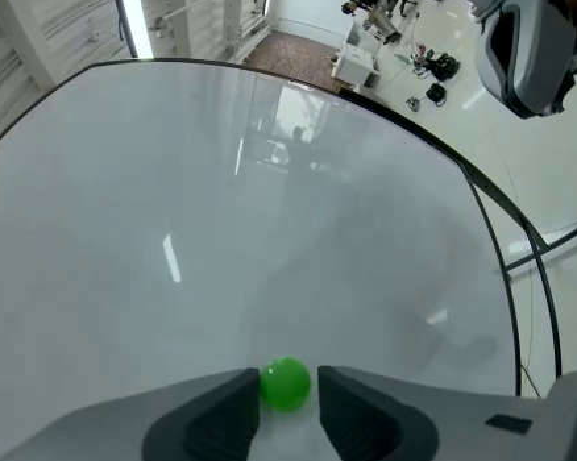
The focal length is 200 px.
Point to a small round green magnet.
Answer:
[286,385]

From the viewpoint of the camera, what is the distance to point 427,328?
0.149 metres

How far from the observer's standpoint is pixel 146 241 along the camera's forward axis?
138 millimetres

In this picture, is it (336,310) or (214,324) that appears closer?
(214,324)

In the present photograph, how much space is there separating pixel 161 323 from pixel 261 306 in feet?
0.230

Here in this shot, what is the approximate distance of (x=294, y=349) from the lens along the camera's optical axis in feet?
0.391

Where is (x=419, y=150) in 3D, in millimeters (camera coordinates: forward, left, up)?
(352, -258, 168)

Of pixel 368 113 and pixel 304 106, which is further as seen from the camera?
pixel 368 113

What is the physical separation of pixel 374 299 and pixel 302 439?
0.397ft

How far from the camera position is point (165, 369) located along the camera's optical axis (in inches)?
3.71

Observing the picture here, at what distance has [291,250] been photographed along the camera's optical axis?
0.529 ft

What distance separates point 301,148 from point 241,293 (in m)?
0.188

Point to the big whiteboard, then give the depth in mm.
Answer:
(198, 224), 156 mm

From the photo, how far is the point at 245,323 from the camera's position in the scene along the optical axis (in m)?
0.122

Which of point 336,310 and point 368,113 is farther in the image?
point 368,113

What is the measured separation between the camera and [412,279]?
6.89 inches

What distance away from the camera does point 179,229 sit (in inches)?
5.89

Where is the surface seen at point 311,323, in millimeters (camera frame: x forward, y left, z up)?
(132, -17, -67)

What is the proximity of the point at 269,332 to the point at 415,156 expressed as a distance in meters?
0.387
